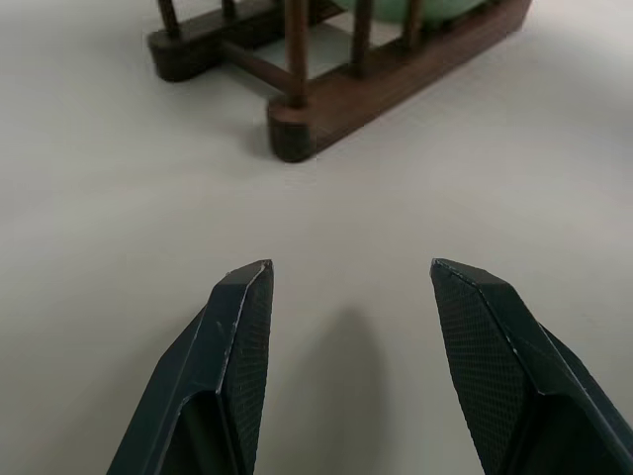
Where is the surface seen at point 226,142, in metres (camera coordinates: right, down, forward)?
(-0.042, -0.045, 0.182)

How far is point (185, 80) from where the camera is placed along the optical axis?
0.214 metres

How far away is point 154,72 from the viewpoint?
0.221 m

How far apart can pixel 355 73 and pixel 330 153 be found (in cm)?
4.3

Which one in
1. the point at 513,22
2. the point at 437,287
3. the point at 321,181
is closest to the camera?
the point at 437,287

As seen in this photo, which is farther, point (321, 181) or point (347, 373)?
point (321, 181)

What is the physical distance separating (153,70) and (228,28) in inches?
1.97

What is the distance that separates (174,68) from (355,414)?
193 millimetres

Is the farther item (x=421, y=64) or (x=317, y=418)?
(x=421, y=64)

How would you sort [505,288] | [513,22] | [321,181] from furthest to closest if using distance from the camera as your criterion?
[513,22], [321,181], [505,288]

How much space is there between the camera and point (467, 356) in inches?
3.13

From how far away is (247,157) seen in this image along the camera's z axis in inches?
6.92

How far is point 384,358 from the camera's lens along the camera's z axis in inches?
4.44

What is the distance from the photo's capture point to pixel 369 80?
0.605ft

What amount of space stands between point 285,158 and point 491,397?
5.10 inches

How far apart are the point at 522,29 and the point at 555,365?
0.284 m

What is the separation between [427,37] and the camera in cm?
21.1

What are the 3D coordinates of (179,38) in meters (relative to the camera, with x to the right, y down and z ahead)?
(-0.072, -0.106, 0.202)

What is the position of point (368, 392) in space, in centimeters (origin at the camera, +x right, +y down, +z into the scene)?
(1.4, 4.2, 10.7)

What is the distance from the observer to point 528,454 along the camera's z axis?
0.063 meters

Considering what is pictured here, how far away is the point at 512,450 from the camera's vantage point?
0.063m

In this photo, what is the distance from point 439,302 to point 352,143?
103 millimetres
